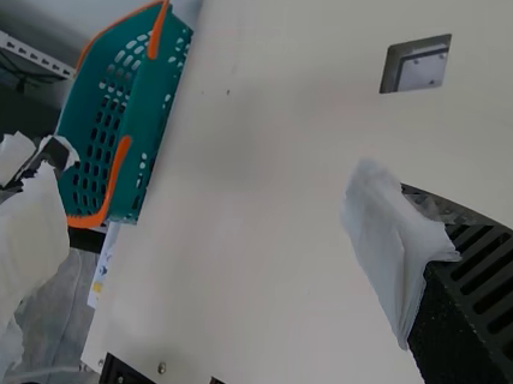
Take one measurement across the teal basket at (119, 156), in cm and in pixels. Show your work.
Real span ≈ 38.6 cm
Edge pixels: (81, 227), (147, 7)
Apparent span = √((147 − 81)² + (227 − 7)²) = 230 px
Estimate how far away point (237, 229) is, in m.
0.540
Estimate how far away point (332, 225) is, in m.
0.447
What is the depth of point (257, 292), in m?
0.491
